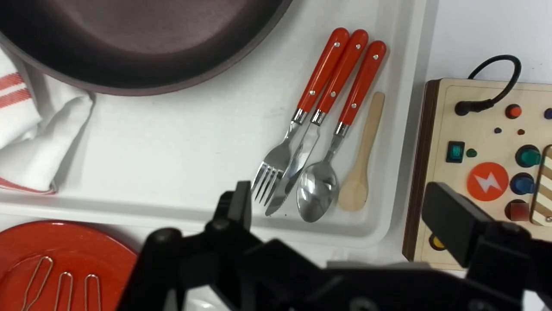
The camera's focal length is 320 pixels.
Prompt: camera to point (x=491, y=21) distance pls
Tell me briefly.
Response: Point (x=491, y=21) lies at roughly 0.308 m from the camera.

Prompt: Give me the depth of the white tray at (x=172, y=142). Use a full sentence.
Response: The white tray at (x=172, y=142) is at a depth of 0.335 m.

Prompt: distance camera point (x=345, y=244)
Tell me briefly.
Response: The depth of point (x=345, y=244) is 0.328 m.

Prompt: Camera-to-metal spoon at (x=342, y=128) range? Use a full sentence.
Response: The range from the camera to the metal spoon at (x=342, y=128) is 0.319 m.

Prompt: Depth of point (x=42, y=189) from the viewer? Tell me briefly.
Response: In camera coordinates, point (x=42, y=189) has a depth of 0.323 m.

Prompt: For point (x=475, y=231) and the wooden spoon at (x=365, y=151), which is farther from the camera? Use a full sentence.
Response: Out of point (x=475, y=231) and the wooden spoon at (x=365, y=151), the one further from the camera is the wooden spoon at (x=365, y=151).

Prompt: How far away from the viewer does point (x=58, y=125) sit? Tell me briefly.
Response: In camera coordinates, point (x=58, y=125) has a depth of 0.319 m.

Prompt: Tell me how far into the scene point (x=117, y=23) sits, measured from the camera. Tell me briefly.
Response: Point (x=117, y=23) has a depth from the camera of 0.312 m.

